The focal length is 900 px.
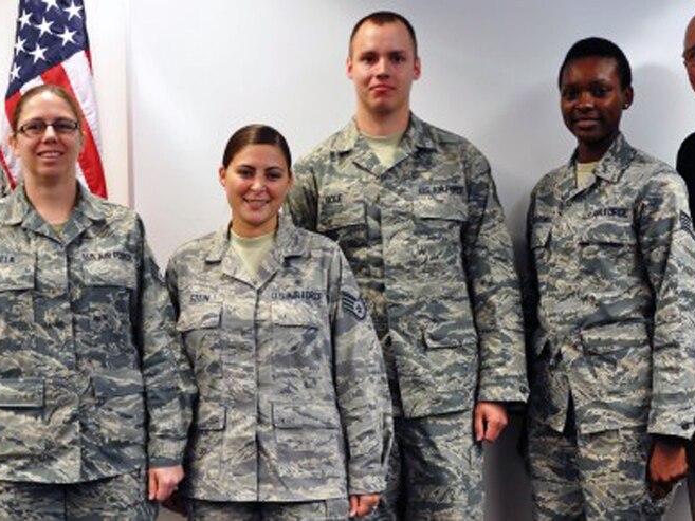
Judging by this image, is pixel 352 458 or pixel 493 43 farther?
pixel 493 43

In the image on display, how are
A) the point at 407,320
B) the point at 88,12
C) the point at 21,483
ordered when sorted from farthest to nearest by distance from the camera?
the point at 88,12, the point at 407,320, the point at 21,483

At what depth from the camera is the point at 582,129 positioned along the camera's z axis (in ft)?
8.29

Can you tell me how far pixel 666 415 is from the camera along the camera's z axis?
2233 millimetres

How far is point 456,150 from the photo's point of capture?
254 centimetres

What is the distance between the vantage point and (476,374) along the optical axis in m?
2.45

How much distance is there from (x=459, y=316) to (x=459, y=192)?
34 centimetres

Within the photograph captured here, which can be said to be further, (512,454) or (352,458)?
(512,454)

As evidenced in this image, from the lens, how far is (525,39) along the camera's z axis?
2868 mm

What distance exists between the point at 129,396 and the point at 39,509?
1.01 ft

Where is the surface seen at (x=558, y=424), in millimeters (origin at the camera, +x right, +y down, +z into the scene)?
(566, 441, 2436)

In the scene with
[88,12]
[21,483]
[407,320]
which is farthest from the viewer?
[88,12]

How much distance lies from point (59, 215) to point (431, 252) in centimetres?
96

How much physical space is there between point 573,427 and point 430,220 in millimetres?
681

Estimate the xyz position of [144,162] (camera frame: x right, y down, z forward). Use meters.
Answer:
(-0.64, -0.31, 2.81)

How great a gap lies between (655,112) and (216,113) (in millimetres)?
1385

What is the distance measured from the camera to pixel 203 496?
2.08 metres

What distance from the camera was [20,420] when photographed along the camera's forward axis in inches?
77.1

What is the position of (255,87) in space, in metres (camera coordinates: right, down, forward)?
(-0.29, -0.55, 2.83)

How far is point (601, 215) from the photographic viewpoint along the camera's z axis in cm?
241

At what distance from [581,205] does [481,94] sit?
0.59 m

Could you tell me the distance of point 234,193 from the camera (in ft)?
7.18

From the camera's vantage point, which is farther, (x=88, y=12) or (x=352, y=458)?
(x=88, y=12)
